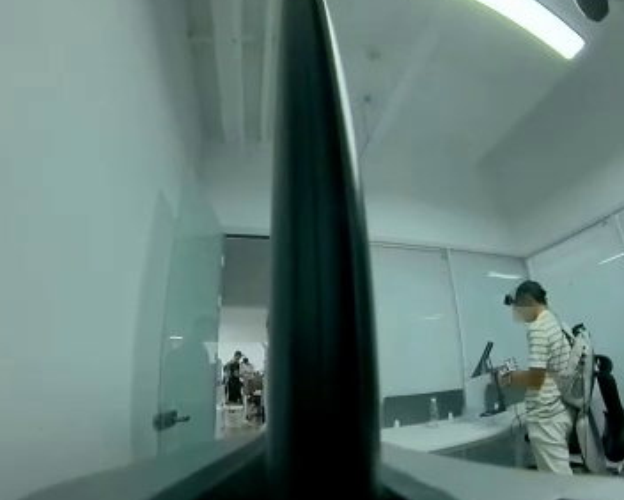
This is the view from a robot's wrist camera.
How far apart are the point at (178, 328) and the dark bar at (318, 378) in real space, point to point (centimetres)? 165 cm
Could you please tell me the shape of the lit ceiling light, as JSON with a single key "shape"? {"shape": "long strip"}
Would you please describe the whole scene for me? This looks like an office-style room with pale walls, and a tall dark object stands close to the camera, blocking the middle of the view. On the right, a person in a striped top and cap with a backpack stands at a desk, holding something in front of them. On the left, an open door leads to another area where more people can be seen in the distance.
Need depth of the dark bar at (318, 378) from the camera. Answer in centimetres. 6 cm
Can you tell how far the point at (442, 192) is from the camera (centimetres)? 262 cm
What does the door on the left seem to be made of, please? It seems to be made of glass.
